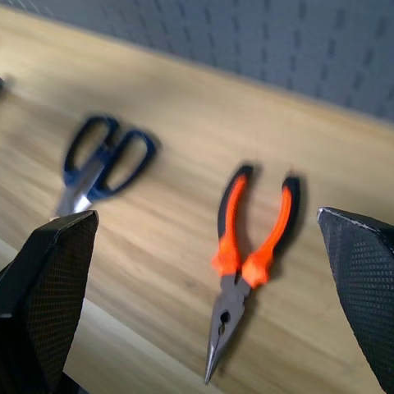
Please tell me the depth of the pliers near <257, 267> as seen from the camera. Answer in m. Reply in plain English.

Depth: 0.234m.

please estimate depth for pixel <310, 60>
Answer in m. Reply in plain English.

Pixel <310, 60> sits about 0.254m away.

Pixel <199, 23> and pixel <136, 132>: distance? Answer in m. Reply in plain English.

Roughly 0.107m in a straight line.

